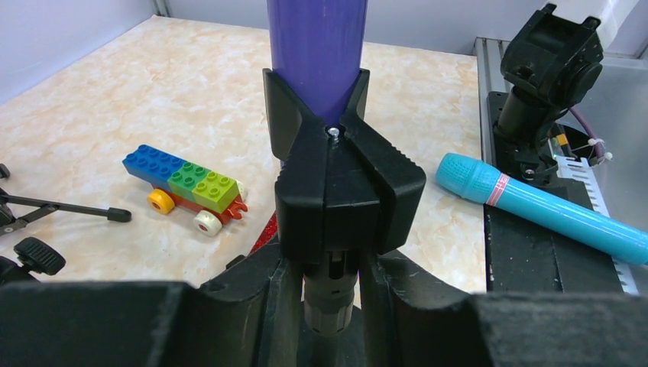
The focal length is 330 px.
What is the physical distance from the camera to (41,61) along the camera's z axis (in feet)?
1.885

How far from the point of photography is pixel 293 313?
0.320 ft

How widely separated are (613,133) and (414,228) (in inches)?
13.55

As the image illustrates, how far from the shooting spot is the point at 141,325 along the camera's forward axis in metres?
0.031

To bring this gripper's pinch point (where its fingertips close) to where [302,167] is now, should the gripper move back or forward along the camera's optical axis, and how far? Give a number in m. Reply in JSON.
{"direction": "back", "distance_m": 0.059}

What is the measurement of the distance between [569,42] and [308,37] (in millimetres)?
345

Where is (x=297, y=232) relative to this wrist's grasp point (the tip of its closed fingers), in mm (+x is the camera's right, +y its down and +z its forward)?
(-8, -7, -64)

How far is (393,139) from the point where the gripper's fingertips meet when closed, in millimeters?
325

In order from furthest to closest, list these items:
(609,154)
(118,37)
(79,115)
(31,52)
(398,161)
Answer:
(118,37), (31,52), (79,115), (609,154), (398,161)

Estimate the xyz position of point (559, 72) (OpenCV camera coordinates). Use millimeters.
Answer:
(235, -114, 334)

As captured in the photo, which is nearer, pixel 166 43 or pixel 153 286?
pixel 153 286

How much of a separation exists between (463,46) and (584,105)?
266 millimetres

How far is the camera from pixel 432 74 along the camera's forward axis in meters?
0.572

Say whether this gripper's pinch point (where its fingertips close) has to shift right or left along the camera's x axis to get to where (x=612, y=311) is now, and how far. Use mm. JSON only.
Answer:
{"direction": "right", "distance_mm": 27}

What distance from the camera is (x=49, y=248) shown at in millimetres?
159

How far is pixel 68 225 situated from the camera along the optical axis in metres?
0.349

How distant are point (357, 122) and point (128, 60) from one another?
0.651 metres

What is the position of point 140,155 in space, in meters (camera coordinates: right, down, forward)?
(-0.205, -0.030, 0.355)

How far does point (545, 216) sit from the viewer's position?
328 mm

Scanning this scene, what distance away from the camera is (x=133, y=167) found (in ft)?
1.136

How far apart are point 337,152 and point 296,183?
2.1cm

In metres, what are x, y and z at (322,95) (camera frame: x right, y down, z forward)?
(-0.003, -0.032, 0.122)

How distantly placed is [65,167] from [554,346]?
0.518 m

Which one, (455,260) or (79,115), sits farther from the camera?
(79,115)

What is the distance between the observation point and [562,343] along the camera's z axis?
29 millimetres

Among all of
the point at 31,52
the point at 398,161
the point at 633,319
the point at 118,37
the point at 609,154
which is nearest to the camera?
the point at 633,319

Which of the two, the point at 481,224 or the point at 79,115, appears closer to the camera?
the point at 481,224
